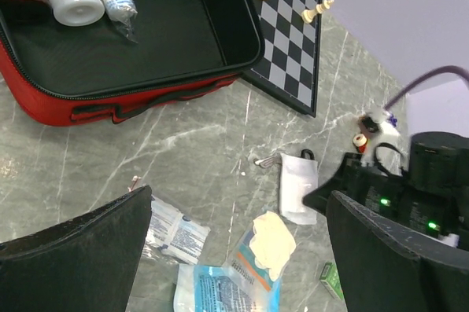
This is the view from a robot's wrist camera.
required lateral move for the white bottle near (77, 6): left
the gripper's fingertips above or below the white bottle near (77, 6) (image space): below
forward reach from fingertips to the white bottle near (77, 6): 21.0 cm
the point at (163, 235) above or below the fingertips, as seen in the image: below
